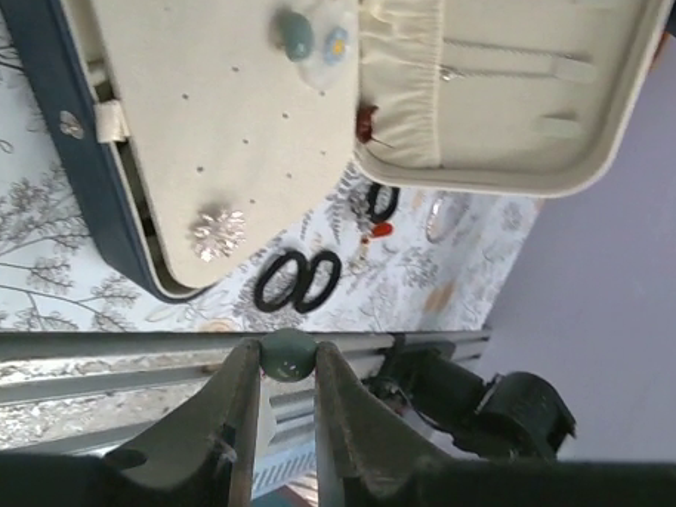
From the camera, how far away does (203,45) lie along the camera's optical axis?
16.6 centimetres

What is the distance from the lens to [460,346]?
0.752 meters

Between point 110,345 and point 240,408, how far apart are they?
0.506 ft

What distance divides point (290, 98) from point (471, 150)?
0.093 metres

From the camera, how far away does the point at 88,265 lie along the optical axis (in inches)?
8.03

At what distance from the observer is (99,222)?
18.5 cm

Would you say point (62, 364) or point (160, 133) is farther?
point (62, 364)

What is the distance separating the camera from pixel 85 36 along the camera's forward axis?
138mm

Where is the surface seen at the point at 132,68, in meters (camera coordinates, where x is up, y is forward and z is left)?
(0.049, 0.150, 0.054)

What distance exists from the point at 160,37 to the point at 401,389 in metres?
0.453

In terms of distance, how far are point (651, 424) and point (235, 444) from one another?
85.3cm

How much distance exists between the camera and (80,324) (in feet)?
0.693

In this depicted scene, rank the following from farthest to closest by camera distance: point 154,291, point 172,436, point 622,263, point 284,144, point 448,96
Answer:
1. point 622,263
2. point 448,96
3. point 284,144
4. point 154,291
5. point 172,436

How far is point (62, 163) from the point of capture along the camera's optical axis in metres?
0.177

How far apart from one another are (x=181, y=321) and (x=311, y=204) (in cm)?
8.1

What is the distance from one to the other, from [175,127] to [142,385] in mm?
137

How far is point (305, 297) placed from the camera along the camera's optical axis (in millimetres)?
351

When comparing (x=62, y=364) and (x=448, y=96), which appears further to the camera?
(x=448, y=96)

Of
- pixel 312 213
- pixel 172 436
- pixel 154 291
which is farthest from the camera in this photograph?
pixel 312 213

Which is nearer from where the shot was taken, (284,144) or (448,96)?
(284,144)

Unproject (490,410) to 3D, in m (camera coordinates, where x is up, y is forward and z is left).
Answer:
(-0.142, 0.523, -0.137)

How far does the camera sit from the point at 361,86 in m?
0.247

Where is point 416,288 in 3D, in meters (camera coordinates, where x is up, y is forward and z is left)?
(-0.032, 0.517, -0.069)
